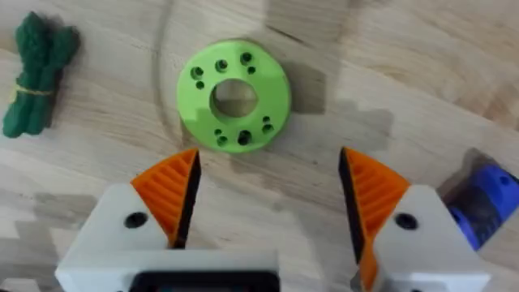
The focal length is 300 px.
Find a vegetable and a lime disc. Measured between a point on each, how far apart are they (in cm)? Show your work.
Vegetable: pixel (36, 72), depth: about 21.6 cm
Lime disc: pixel (235, 96), depth: about 24.2 cm
Offset across the image: about 14.3 cm
Depth offset = 24.2 - 21.6 = 2.6 cm
Total distance = sqrt(offset across the image^2 + depth offset^2) = sqrt(14.3^2 + 2.6^2) = 14.5 cm
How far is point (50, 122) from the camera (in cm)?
25.3
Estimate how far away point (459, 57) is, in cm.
23.4
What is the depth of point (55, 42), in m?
0.212
